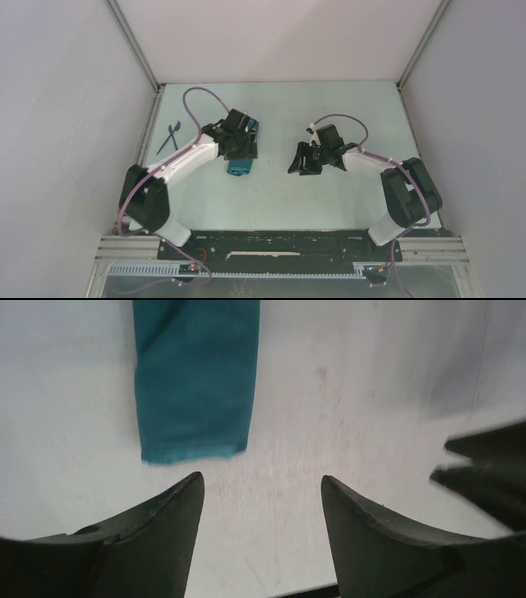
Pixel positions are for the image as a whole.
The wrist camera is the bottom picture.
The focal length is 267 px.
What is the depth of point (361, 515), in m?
0.089
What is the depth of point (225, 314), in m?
0.195
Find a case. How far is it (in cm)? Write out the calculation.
Location: (195, 381)
Edge pixels: (135, 381), (255, 381)
Apparent size = 255 − 135 = 120 px
Real size ≈ 9.0 cm
Distance = focal length × real size ÷ apparent size = 267 × 9.0 ÷ 120 = 20.0 cm
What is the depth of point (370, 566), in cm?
8.1
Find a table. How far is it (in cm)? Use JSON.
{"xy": [371, 392], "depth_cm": 25.4}
